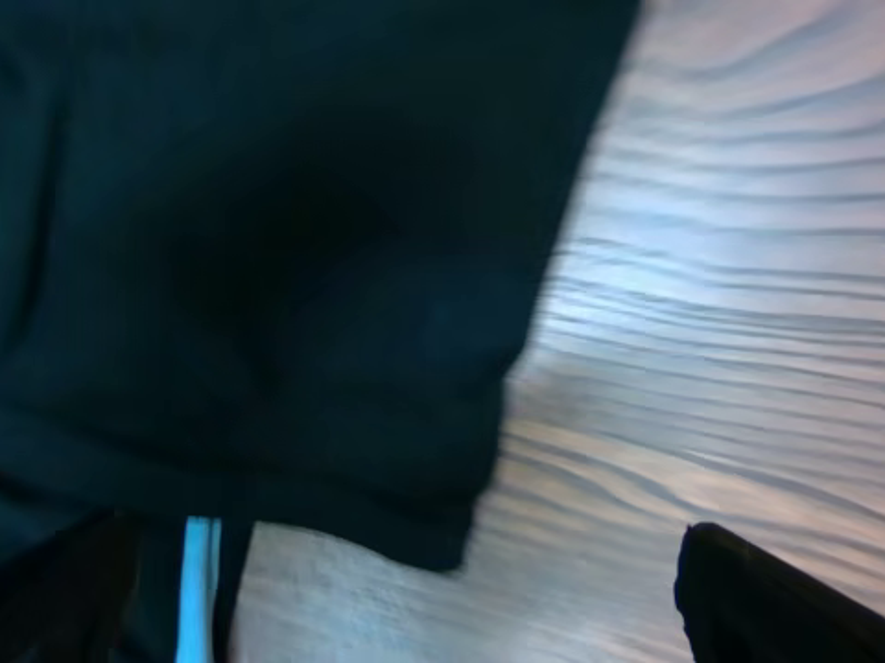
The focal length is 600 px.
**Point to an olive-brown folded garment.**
Olive-brown folded garment not visible

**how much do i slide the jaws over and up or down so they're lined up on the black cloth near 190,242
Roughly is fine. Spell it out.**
Left by six centimetres / up by two centimetres

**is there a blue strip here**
Yes

